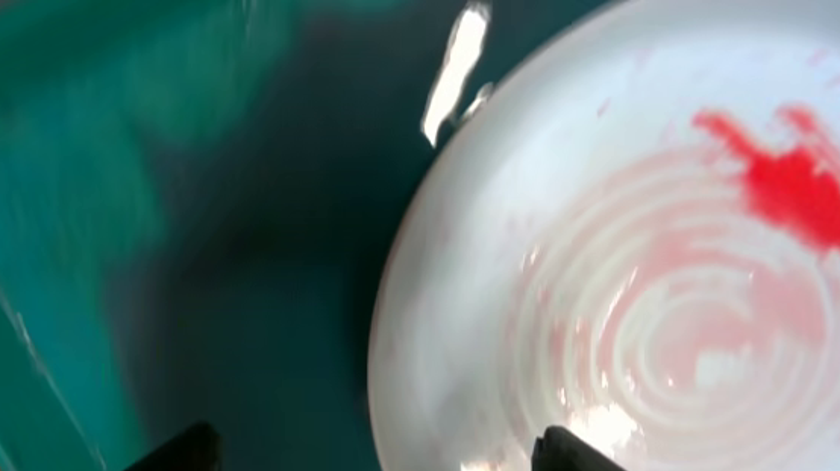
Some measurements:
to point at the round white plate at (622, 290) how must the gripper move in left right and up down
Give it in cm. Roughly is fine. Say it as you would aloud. right seven centimetres; up one centimetre
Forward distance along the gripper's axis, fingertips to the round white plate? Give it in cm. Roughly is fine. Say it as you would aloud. five centimetres
